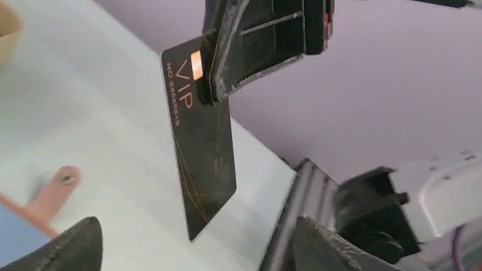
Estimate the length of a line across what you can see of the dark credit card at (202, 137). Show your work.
True size ≈ 8.1 cm
Edge pixels: (188, 41), (215, 214)
Size in the image = √((215 - 188)² + (214 - 41)²) = 175 px
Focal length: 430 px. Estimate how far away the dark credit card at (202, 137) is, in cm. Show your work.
Depth = focal length · true size / size in the image = 430 · 8.1 / 175 = 19.9 cm
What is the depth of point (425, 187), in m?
0.372
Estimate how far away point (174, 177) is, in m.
0.483
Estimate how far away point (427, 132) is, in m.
0.665
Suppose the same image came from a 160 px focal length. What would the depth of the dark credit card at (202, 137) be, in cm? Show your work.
Depth = focal length · true size / size in the image = 160 · 8.1 / 175 = 7.4 cm
